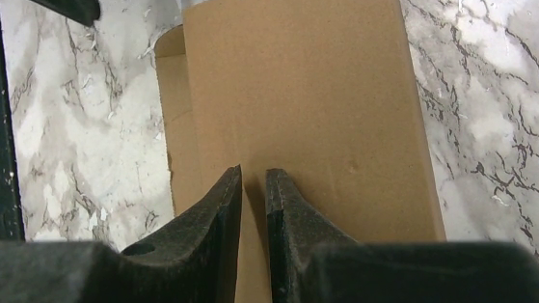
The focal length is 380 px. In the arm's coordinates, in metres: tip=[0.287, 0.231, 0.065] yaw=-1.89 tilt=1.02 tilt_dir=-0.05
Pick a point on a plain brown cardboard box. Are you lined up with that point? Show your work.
Plain brown cardboard box: pixel (292, 78)
Going straight down, the gripper lands at: (259, 174)
Offset right in the picture: about 0.015 m
Offset up in the picture: about 0.038 m
Picture right, in the arm's axes = (cos(yaw), sin(yaw)) = (cos(-1.89), sin(-1.89)) = (-0.314, -0.949)
Picture up, in the arm's axes = (-sin(yaw), cos(yaw)) = (0.949, -0.314)
Move = offset right * picture right + offset up * picture up = 0.015 * (-0.314, -0.949) + 0.038 * (0.949, -0.314) = (0.031, -0.026) m
Target = tip + move = (0.287, 0.231) + (0.031, -0.026) = (0.318, 0.205) m
Distance to move = sqrt(0.031^2 + (-0.026)^2) = 0.040 m
Lined up (within 0.02 m)? 0.040 >= 0.02, so no
